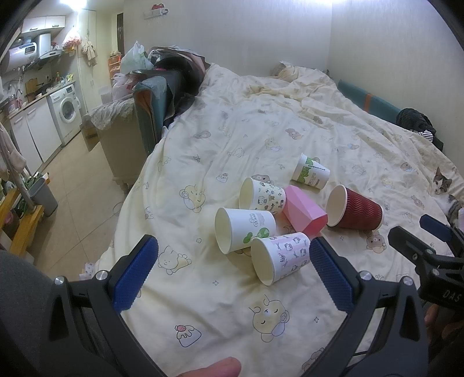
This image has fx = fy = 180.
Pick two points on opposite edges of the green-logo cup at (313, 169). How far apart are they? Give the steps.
Physical span ~ 6.1 cm
Edges: (306, 185), (317, 161)
Span in pixels = sqrt((317 - 306)**2 + (185 - 161)**2) = 26 px
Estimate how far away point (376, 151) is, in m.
0.56
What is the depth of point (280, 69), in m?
1.30
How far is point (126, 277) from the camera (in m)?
0.07
